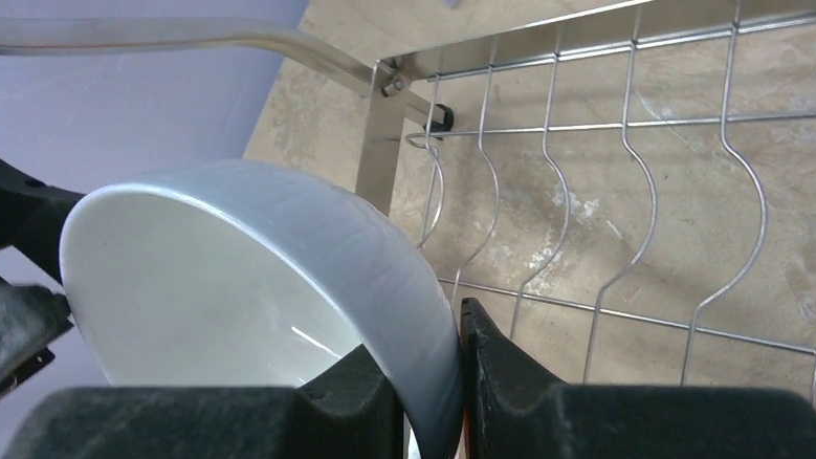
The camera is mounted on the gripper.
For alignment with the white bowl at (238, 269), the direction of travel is left.
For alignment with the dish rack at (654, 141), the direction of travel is right.
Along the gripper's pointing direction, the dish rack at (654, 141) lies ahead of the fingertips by four inches.
